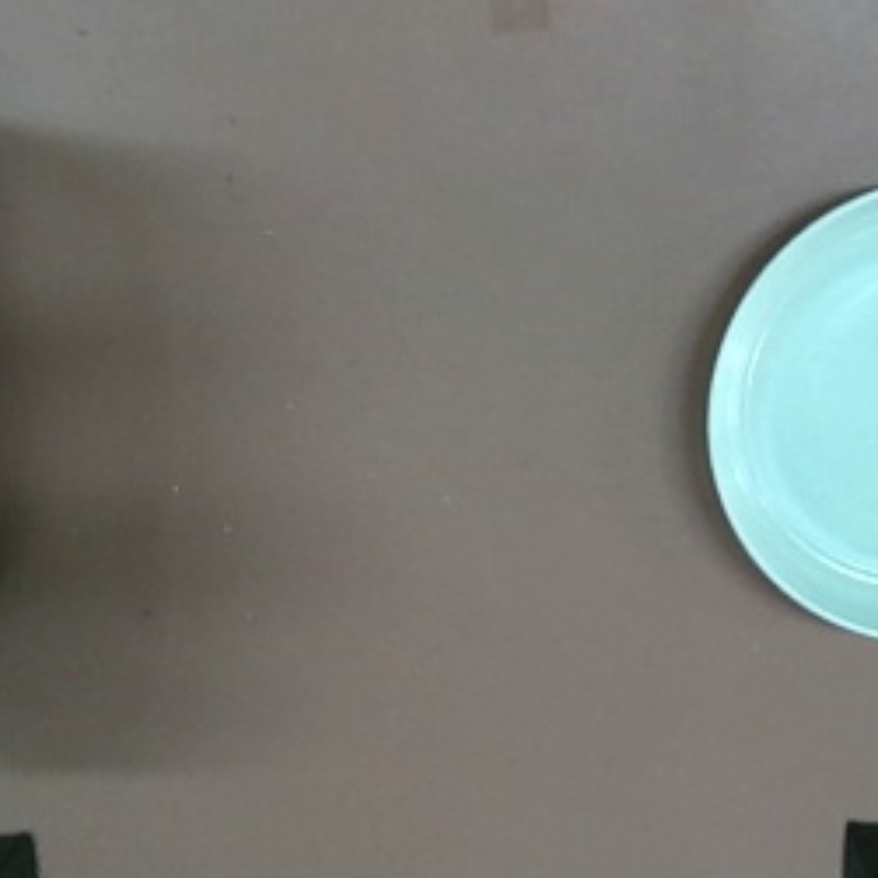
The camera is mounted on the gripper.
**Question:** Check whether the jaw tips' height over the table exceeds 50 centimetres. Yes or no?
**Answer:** No.

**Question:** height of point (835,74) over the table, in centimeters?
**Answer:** 0.0

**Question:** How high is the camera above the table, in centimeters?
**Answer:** 56.8

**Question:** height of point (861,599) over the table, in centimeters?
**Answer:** 1.6

